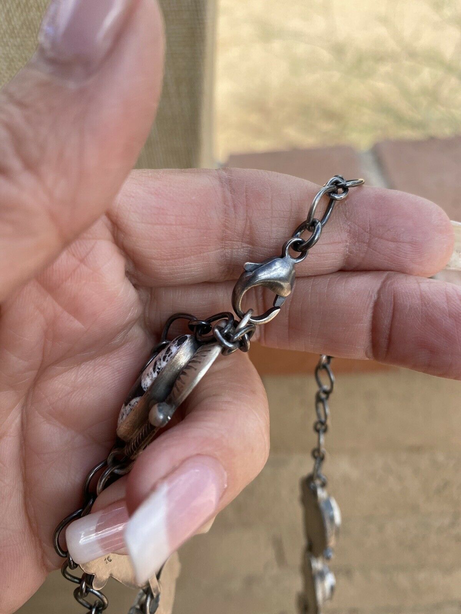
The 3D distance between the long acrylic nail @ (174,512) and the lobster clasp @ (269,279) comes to 48 millimeters.
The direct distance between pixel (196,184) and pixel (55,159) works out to 47 millimeters.
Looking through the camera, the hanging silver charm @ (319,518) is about 191 millimeters away.
